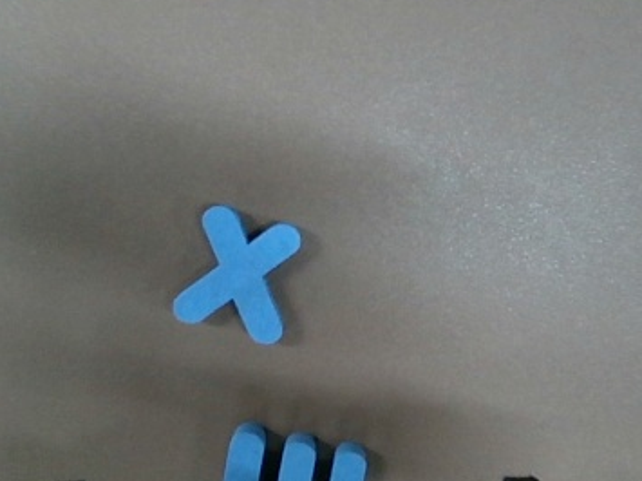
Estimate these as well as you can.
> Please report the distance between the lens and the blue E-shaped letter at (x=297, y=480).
Around 187 mm
